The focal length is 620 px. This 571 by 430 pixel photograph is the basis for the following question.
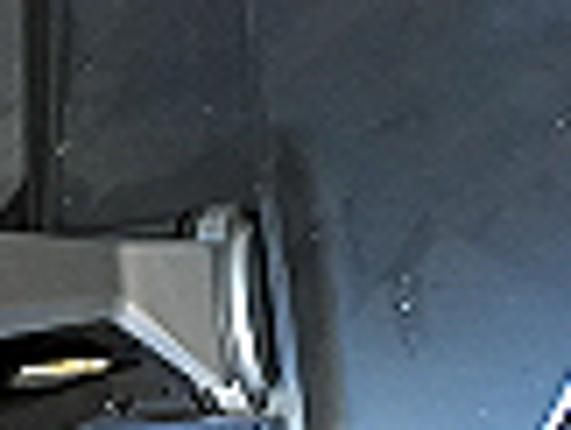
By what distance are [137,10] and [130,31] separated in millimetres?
20

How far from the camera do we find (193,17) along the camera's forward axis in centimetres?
50.2

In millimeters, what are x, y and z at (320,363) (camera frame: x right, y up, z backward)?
(21, -93, -392)

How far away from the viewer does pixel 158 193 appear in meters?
0.462

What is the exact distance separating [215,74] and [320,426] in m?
0.270

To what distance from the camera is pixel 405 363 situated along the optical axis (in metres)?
0.385

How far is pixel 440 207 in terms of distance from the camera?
1.317 feet

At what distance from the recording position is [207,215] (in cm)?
35.3

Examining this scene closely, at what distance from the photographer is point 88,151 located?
0.485 meters

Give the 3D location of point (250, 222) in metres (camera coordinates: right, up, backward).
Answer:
(-0.022, -0.004, -0.369)

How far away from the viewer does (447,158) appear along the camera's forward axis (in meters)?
0.407

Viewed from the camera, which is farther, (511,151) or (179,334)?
(511,151)

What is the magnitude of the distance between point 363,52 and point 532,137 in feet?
0.383

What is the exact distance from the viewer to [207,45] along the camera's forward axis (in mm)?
491

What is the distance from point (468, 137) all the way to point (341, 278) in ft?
0.377

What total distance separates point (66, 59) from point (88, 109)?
2.17 inches

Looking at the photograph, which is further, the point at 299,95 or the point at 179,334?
the point at 299,95

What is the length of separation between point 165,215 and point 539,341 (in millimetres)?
255

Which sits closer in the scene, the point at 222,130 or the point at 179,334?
the point at 179,334

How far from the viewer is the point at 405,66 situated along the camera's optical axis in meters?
0.424

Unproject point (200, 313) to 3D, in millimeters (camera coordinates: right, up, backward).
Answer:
(-42, -48, -298)
